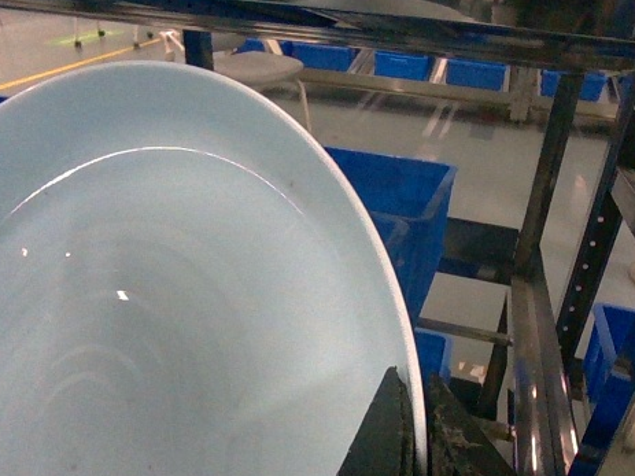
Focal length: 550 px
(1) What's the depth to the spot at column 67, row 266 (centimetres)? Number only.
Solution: 15.2
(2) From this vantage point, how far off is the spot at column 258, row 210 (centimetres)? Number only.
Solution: 12.8
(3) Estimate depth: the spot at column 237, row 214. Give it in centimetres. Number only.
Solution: 13.1
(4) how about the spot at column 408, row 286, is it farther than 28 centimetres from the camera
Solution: yep
